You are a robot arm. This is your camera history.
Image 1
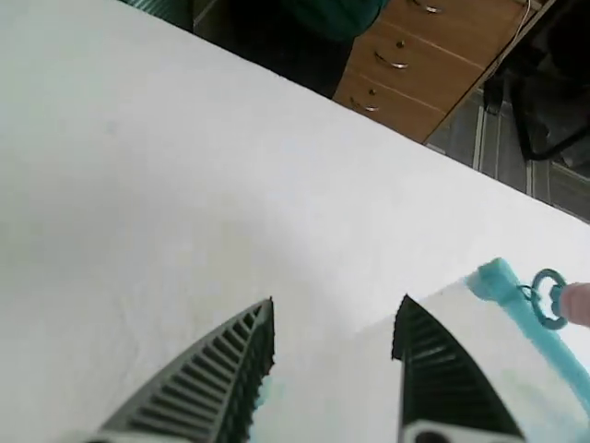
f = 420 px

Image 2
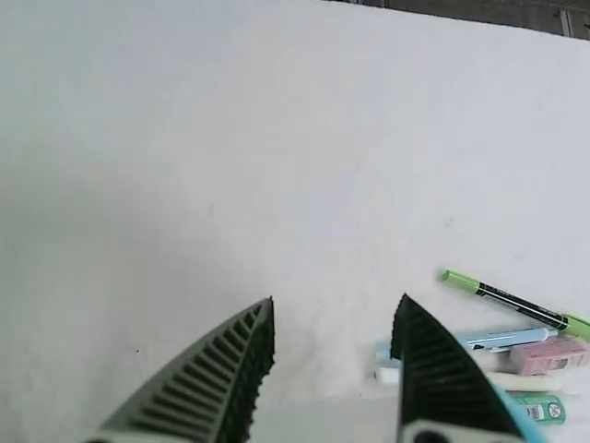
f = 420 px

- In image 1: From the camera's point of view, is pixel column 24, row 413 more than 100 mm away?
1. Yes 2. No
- 1. Yes
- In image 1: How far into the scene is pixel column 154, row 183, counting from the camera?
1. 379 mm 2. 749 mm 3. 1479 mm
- 1. 379 mm
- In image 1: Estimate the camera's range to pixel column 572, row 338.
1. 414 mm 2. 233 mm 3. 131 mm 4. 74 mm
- 1. 414 mm
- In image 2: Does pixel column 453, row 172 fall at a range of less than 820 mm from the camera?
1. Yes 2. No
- 1. Yes
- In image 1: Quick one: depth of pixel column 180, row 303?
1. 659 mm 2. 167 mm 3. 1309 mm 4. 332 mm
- 4. 332 mm
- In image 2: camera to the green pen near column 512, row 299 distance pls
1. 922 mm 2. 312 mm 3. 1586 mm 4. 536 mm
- 2. 312 mm
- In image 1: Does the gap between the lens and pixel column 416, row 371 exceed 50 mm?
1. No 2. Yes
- 2. Yes
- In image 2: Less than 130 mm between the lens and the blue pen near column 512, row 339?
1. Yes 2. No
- 2. No
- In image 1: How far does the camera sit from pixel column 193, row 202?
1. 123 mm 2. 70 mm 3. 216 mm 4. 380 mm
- 4. 380 mm
